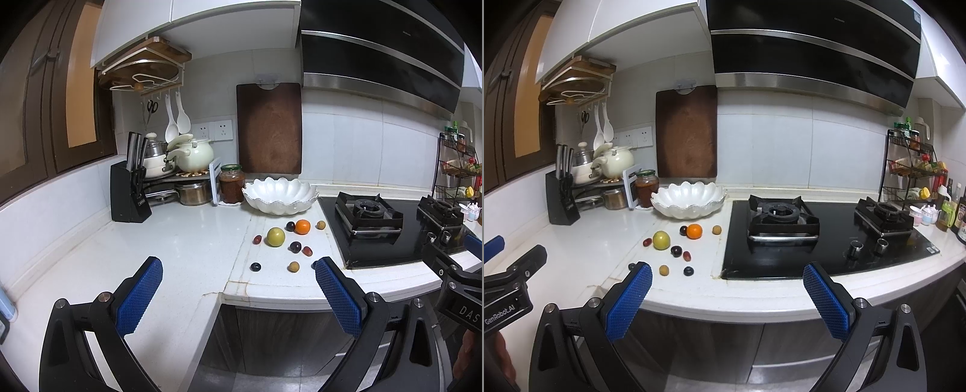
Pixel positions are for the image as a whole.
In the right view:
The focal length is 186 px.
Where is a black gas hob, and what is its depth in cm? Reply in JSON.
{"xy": [815, 232], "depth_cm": 47.5}
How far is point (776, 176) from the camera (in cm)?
77.5
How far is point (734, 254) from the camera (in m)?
0.434
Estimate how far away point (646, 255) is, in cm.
43.6
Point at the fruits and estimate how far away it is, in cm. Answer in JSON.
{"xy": [661, 240], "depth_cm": 44.6}
